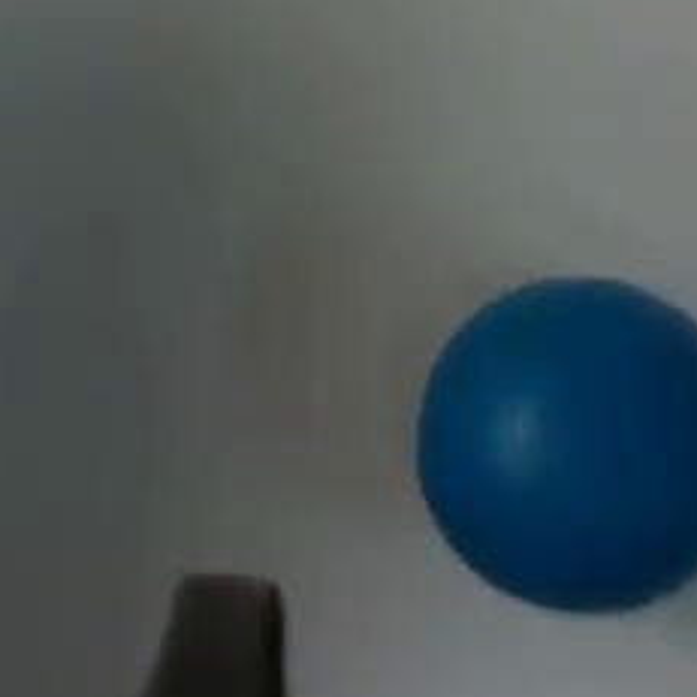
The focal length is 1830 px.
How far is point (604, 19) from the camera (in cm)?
27.6
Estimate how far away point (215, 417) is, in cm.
27.0
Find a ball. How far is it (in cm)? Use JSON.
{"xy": [583, 420], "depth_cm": 22.8}
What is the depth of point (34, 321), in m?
0.272
